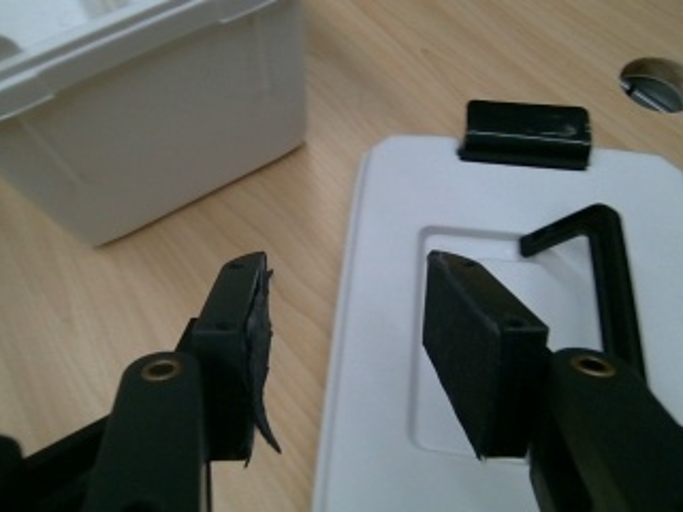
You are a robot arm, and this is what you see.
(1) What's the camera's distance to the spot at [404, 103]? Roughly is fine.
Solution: 317 millimetres.
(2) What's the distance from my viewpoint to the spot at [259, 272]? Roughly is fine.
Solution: 95 millimetres.
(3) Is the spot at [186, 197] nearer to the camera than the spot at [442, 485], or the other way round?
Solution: The spot at [442, 485].
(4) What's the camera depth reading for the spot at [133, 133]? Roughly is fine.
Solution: 209 millimetres.
